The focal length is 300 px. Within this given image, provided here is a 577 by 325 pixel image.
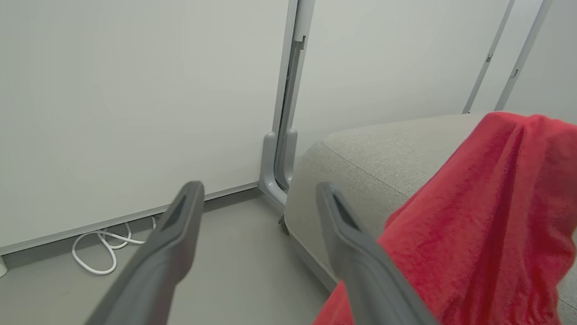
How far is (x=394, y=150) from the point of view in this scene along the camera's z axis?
0.537m

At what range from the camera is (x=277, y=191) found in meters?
0.884

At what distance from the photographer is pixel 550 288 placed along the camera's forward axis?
0.162 meters

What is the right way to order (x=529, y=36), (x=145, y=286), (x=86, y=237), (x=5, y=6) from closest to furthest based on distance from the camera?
(x=145, y=286)
(x=5, y=6)
(x=86, y=237)
(x=529, y=36)

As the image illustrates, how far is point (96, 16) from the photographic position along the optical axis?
484 millimetres

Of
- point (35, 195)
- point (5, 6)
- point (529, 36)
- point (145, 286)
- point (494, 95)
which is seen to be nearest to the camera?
point (145, 286)

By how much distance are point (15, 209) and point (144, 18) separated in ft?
1.470

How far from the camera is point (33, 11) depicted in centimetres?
42.9

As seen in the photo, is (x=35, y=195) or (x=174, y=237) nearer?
(x=174, y=237)

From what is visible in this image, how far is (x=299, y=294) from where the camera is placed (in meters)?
0.658

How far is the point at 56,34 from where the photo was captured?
0.461m

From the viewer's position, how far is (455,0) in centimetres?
103.1

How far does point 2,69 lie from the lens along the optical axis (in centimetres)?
43.5

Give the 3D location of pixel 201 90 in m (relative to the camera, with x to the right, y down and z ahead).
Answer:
(-0.195, -0.163, 0.660)

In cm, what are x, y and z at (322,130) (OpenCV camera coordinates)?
(11.0, -10.1, 96.5)

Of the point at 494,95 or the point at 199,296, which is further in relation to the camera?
the point at 494,95

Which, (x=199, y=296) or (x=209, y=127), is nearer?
(x=199, y=296)

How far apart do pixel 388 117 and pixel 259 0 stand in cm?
67.9

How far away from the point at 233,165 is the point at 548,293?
0.719m

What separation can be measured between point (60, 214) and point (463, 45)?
4.708 feet

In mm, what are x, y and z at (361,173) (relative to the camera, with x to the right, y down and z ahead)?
(124, 19, 507)

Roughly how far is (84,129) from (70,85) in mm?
88

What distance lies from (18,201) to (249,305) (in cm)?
50.5
